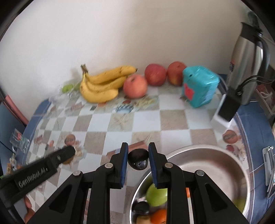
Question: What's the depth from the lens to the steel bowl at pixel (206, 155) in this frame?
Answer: 15.8 cm.

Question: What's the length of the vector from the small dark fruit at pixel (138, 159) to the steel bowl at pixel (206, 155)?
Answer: 14.0 cm.

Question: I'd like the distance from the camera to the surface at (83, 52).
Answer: 33.6 cm.

